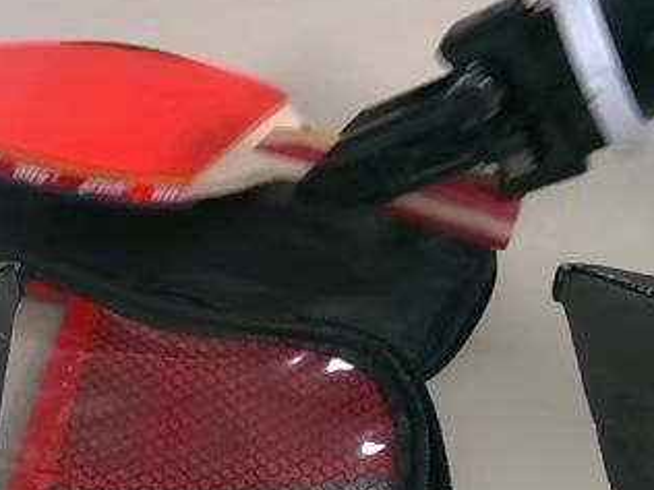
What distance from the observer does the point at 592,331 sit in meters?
0.10

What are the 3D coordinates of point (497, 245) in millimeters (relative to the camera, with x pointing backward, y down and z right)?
(-298, 0, 59)

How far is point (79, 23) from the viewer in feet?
1.57

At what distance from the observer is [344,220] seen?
1.089 feet

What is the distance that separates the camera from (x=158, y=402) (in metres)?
0.25

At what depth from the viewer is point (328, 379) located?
26.9 centimetres

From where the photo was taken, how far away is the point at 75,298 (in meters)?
0.28

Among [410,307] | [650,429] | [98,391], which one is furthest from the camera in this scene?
[410,307]

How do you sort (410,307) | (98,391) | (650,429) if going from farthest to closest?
(410,307) > (98,391) > (650,429)

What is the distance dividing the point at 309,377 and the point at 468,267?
8.6 cm

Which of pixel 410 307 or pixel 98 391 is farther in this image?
pixel 410 307

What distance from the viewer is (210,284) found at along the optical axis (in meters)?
0.30

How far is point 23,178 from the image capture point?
272mm

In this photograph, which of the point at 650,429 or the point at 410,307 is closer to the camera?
the point at 650,429

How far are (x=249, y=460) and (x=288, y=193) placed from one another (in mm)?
117

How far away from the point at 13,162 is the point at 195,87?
0.11 meters

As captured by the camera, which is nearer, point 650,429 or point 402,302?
point 650,429

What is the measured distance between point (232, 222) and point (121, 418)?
0.11 meters

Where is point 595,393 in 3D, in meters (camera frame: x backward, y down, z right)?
(-0.099, 0.017, 0.030)

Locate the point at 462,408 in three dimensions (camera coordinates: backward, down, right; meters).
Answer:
(-0.279, 0.054, 0.043)

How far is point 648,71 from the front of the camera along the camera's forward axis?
251 mm

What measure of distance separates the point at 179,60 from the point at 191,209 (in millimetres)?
93

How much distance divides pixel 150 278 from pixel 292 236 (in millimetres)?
59
